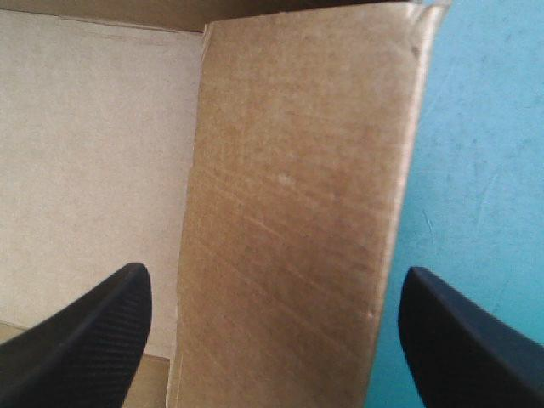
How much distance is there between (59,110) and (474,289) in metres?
0.229

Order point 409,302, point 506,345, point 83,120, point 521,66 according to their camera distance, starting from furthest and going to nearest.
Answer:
point 83,120, point 521,66, point 409,302, point 506,345

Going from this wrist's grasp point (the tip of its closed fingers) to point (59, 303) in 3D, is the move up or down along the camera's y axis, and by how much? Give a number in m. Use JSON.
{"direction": "down", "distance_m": 0.035}

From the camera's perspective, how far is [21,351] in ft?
0.245

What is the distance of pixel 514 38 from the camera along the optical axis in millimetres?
187

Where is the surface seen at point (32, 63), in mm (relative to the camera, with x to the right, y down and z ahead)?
(-124, -63, 222)

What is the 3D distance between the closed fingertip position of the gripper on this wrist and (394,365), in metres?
0.129

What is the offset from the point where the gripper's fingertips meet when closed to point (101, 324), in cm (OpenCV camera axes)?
(-3.8, -0.2, -3.2)

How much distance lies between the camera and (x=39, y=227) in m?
0.235

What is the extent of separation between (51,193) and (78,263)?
0.135 feet

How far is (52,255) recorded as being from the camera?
237 millimetres

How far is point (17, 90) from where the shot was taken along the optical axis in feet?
0.738

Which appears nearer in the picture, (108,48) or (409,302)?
(409,302)

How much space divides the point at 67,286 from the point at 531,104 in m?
0.254

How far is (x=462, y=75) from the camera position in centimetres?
19.2

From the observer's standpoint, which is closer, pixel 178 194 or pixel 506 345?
pixel 506 345

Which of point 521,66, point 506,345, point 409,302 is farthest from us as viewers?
point 521,66

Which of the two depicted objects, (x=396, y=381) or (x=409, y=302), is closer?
(x=409, y=302)

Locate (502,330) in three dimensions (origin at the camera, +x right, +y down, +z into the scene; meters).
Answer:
(0.047, 0.030, 0.086)

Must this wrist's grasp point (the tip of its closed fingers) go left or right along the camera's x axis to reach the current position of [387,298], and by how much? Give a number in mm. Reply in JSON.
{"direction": "right", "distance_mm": 57}

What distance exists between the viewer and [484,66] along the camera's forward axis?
7.49 inches

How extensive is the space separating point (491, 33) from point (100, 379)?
7.81 inches

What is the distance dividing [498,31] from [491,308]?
0.130 meters

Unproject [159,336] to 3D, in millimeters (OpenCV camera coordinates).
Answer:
(-62, 84, 235)

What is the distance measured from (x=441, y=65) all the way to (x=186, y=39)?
0.121m

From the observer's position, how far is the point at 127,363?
0.347 ft

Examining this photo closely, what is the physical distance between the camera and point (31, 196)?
233mm
